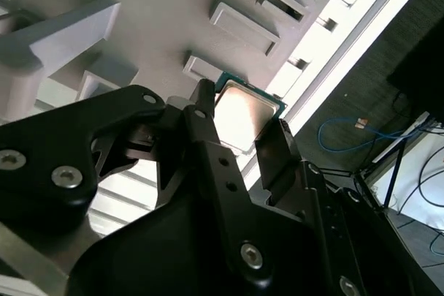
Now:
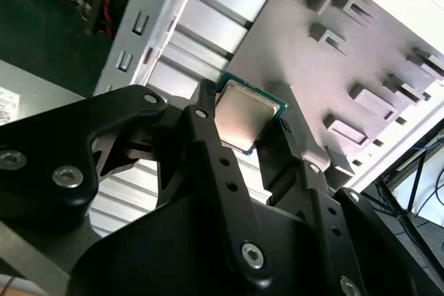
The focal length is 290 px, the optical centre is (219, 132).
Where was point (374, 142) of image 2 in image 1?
hidden
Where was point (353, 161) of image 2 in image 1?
hidden
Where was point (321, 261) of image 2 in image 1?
on the gripper
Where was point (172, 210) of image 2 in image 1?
on the gripper
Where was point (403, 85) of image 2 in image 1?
out of view
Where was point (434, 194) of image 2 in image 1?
[417, 190]
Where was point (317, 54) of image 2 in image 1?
out of view
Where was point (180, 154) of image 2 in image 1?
on the gripper
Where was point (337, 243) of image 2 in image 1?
on the gripper
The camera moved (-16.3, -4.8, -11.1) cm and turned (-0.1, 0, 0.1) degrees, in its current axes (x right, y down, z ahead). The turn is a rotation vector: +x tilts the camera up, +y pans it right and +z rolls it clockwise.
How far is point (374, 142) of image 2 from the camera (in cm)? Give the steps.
In image 1: hidden, so can't triangulate
Depth ≈ 39.1 cm
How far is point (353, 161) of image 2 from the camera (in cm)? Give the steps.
In image 1: hidden, so can't triangulate
Depth ≈ 41.0 cm
